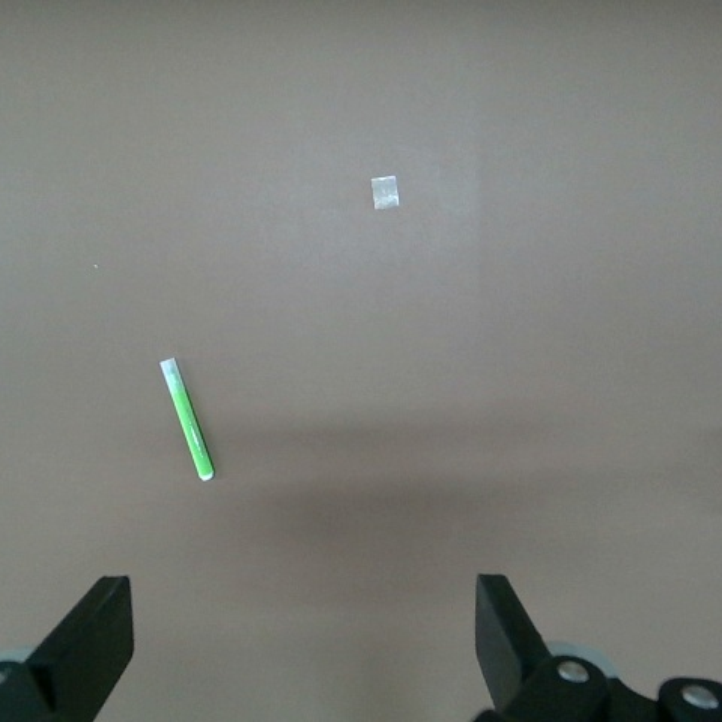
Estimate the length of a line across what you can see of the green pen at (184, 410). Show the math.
Actual size ≈ 13.1 cm
Endpoints: (167, 359), (208, 479)
Size in the image = sqrt((208 - 167)^2 + (479 - 359)^2) = 127 px
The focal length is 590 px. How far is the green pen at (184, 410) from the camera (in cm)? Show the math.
Depth = focal length * actual size / size in the image = 590 * 13.1 / 127 = 60.9 cm
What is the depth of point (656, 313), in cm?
56.5
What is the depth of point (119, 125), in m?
0.56
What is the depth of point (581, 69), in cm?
53.2
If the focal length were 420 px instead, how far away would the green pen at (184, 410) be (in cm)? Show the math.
Depth = focal length * actual size / size in the image = 420 * 13.1 / 127 = 43.3 cm
